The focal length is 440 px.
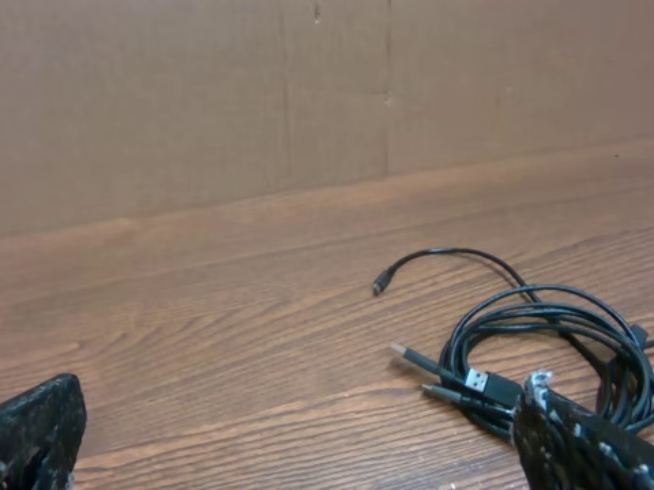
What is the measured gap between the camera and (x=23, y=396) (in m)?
0.076

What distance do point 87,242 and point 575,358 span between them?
518mm

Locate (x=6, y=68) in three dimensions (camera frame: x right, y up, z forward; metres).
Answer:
(-0.358, 0.197, 0.472)

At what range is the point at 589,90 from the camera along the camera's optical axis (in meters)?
0.720

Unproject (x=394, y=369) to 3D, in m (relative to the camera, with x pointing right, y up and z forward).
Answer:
(0.050, -0.093, 0.333)

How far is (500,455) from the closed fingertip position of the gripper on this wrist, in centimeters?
22.7

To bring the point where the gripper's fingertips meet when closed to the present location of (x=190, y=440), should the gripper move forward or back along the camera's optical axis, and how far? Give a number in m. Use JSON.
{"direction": "forward", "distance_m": 0.188}

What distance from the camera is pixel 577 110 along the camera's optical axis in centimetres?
73.1

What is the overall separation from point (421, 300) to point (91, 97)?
0.442 m

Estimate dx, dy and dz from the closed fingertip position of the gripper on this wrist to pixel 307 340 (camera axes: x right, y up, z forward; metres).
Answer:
(-0.011, -0.045, 0.267)

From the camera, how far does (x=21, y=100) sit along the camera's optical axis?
0.490 m

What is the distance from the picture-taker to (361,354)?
348 millimetres

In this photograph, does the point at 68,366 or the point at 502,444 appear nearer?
the point at 502,444

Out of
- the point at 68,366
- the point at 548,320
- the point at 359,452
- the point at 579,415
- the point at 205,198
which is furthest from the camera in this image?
the point at 205,198

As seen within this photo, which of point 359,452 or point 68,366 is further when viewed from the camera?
point 68,366

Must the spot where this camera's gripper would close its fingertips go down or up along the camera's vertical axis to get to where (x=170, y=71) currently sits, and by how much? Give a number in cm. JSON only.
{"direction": "up", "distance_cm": 24.4}

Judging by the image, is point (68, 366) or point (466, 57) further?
point (466, 57)

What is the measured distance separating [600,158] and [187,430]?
0.711 metres

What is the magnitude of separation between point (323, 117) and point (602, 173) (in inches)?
16.17

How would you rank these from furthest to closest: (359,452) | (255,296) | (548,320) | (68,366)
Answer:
(255,296)
(548,320)
(68,366)
(359,452)

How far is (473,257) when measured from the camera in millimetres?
466

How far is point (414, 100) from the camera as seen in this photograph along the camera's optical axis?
0.638m

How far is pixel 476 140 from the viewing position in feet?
2.295

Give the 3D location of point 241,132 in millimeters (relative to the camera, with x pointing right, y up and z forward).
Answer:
(-114, 150, 584)

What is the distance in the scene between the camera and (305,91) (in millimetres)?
586

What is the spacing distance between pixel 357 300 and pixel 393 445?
0.152 metres

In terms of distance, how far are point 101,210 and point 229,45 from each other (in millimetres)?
270
